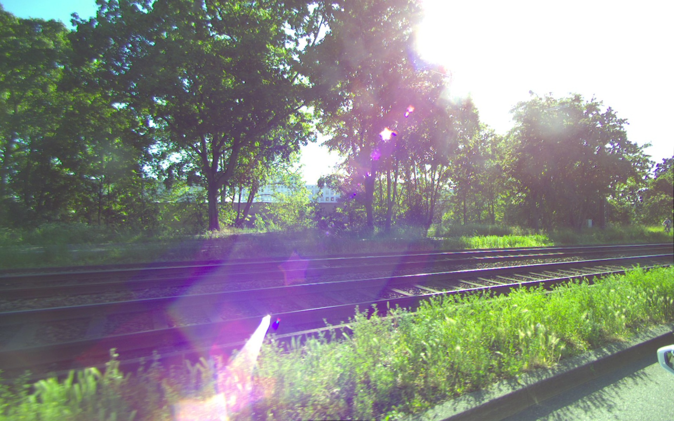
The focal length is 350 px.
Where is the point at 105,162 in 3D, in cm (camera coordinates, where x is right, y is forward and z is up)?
(-1902, 2803, 395)

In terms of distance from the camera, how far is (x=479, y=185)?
33.6 meters

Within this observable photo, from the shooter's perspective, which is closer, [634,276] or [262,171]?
[634,276]

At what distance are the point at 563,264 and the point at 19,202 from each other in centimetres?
2557

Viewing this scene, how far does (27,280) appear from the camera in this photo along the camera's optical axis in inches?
248

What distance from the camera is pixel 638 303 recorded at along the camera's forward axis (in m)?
4.92

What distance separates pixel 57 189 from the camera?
68.8 feet

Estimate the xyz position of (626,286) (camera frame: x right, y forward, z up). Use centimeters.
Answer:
(419, 505, -103)

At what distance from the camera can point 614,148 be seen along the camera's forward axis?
27847 millimetres

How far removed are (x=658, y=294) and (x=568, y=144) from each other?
24.5 m

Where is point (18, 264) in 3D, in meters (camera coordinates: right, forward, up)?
(-6.66, 7.17, -1.02)

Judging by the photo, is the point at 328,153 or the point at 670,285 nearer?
the point at 670,285

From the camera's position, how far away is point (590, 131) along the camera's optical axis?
25637 millimetres

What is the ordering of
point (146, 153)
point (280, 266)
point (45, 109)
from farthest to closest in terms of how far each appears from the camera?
point (146, 153) → point (45, 109) → point (280, 266)

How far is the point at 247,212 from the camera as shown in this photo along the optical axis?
40103mm

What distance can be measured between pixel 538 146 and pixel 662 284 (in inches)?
1172

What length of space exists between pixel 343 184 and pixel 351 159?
939 centimetres

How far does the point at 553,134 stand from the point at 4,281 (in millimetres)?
32558

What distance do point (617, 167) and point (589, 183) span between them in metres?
4.46

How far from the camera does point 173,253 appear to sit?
8.93m

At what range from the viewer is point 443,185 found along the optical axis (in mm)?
42183

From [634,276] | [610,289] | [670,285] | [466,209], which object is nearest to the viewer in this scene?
[610,289]

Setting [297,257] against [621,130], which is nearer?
[297,257]
